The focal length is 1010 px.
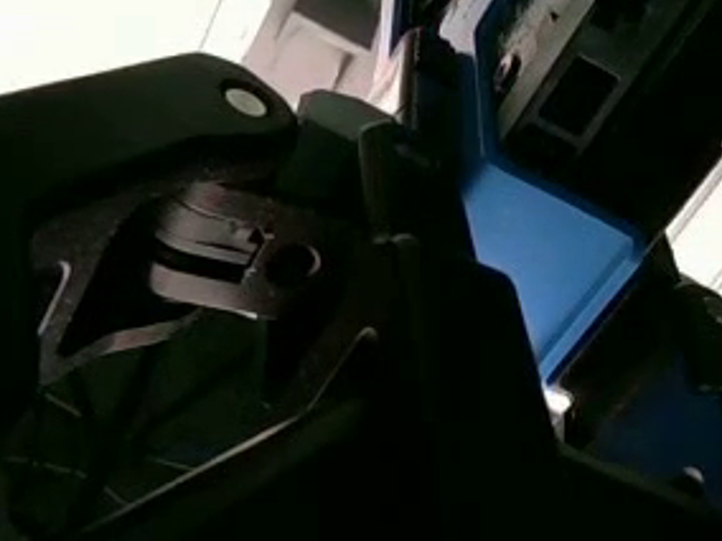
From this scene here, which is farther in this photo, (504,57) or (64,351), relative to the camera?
(504,57)

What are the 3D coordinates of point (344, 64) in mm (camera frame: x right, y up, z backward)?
(-8, 98, -474)

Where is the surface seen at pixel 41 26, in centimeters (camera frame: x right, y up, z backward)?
(-15.5, 11.9, -49.5)

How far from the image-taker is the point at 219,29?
485mm

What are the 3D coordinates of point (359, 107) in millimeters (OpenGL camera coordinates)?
(0, 21, -131)

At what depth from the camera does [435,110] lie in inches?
5.45

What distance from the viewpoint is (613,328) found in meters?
0.13

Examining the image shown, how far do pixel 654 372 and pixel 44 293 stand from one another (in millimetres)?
69

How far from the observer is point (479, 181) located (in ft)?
0.41

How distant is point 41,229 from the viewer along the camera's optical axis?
8.6 cm

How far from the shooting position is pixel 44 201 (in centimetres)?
8.7

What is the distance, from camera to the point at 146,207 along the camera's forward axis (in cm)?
10.5

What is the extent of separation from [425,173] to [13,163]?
46mm

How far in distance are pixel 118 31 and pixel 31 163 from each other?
1.400 ft

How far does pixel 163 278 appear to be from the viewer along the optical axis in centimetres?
10.8

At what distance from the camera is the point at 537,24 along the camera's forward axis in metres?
0.14

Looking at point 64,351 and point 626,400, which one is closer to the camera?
point 64,351

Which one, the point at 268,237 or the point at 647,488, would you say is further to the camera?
the point at 268,237

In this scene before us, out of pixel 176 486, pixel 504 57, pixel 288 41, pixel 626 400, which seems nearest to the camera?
pixel 176 486

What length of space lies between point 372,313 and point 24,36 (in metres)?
0.45

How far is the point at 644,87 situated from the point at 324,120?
40mm

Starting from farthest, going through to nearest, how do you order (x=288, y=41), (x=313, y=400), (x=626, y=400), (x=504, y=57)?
(x=288, y=41), (x=504, y=57), (x=626, y=400), (x=313, y=400)
